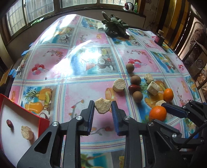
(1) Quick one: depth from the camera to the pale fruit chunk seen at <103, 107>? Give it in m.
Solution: Around 0.111 meters
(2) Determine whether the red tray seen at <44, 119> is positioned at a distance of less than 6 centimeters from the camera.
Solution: No
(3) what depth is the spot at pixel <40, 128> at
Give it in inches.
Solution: Around 3.2 inches
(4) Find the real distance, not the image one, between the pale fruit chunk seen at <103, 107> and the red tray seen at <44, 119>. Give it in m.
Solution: Around 0.102 meters
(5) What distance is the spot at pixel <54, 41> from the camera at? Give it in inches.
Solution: Around 8.9 inches
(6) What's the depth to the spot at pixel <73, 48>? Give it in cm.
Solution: Around 24.9 centimeters
